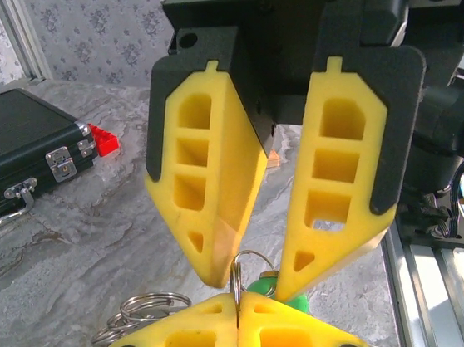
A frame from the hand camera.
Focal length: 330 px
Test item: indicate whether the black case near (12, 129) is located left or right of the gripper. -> Left.
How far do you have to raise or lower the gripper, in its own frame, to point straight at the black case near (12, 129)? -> 0.032 metres down.
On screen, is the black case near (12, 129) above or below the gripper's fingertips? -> Above.
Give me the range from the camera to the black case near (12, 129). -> About 0.398 metres.
